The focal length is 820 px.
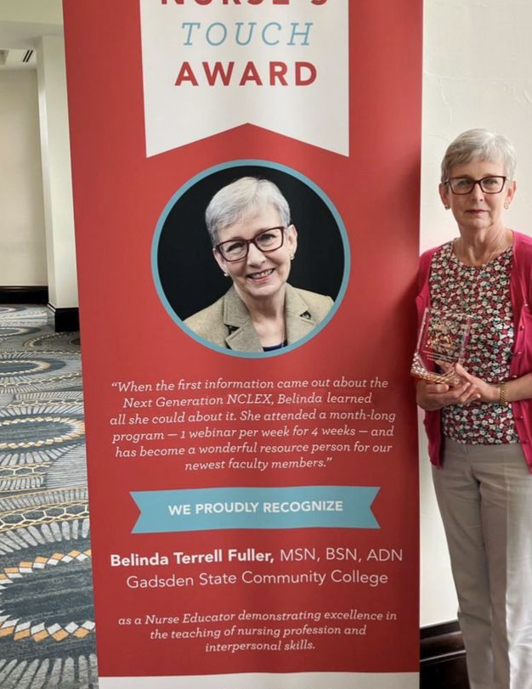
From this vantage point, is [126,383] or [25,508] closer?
[126,383]

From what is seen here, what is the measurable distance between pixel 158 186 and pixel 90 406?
2.04ft

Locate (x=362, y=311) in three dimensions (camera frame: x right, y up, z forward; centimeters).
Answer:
(26, 9, 224)

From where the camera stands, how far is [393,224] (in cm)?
222

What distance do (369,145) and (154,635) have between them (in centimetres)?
148

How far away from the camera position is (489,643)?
2236 mm

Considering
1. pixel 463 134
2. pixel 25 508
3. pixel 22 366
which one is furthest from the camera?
pixel 22 366

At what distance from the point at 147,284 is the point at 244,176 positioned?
0.39m

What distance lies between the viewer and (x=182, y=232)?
7.24 ft

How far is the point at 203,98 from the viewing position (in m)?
2.17

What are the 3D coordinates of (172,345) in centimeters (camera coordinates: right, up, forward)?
(-25, 0, 224)

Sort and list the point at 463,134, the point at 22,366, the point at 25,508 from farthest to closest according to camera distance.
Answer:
the point at 22,366, the point at 25,508, the point at 463,134

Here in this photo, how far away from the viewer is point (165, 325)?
2.24 metres

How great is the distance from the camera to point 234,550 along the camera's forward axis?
7.60ft

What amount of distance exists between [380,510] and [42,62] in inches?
367

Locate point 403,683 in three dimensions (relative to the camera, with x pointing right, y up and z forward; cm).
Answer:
(39, -97, 235)

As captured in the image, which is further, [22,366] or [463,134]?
[22,366]

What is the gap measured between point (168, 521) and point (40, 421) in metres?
4.22

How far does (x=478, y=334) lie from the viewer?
2074mm

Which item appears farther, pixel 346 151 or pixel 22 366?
pixel 22 366

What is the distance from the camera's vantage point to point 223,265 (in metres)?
2.21

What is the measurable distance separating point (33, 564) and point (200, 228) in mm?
2165

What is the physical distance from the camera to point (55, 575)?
11.8 feet
